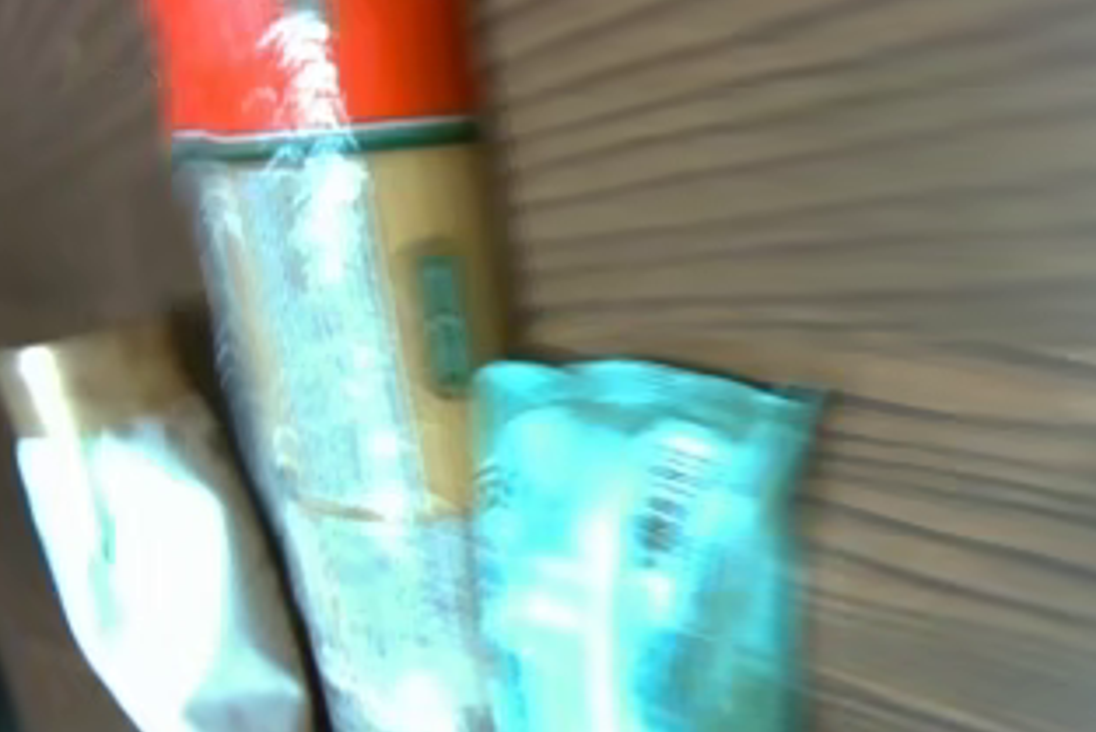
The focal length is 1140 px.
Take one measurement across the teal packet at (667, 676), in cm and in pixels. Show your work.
Actual size ≈ 6.4 cm
Endpoints: (492, 668), (793, 682)
Apparent size = √((793 − 492)² + (682 − 668)²) = 301 px
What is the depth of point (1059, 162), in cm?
17.1
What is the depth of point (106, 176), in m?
0.36
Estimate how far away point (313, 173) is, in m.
0.23
